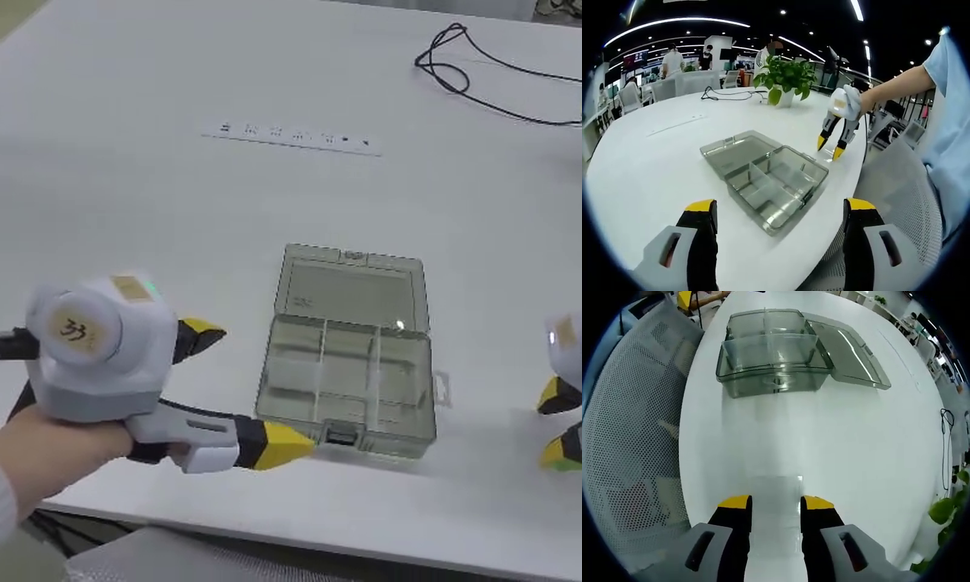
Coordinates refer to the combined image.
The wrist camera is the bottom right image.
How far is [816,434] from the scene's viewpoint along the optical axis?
13.9cm

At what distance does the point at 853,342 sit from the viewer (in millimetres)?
147

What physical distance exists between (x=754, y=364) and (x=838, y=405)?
0.13 meters

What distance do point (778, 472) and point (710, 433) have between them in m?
0.09

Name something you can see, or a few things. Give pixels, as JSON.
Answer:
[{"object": "faint flat clear rectangle", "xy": [776, 484]}]

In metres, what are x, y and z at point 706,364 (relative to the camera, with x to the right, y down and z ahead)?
(-0.112, -0.122, 0.159)

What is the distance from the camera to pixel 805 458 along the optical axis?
0.13m

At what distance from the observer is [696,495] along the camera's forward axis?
0.12 meters

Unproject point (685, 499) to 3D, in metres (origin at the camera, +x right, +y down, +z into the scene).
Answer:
(-0.117, 0.077, 0.120)

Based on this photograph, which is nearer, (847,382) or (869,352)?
(847,382)

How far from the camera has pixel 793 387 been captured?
13.8cm

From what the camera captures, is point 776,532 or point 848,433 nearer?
point 776,532

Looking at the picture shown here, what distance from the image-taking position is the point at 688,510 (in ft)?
0.39

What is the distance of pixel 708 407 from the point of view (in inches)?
5.66

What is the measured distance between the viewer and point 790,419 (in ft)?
0.47

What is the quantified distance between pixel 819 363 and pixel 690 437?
0.18 m

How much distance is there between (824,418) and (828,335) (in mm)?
148
